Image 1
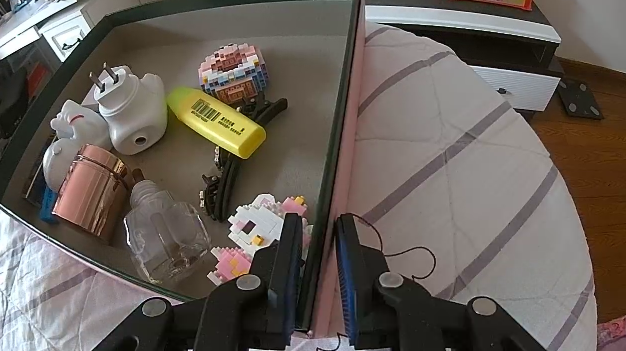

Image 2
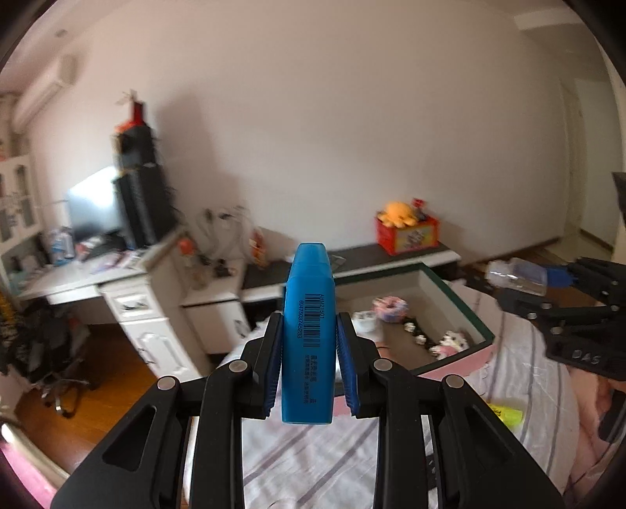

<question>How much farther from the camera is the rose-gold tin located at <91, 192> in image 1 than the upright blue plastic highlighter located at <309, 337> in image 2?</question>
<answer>4.2 centimeters</answer>
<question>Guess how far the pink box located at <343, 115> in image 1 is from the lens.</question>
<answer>13.8 centimeters</answer>
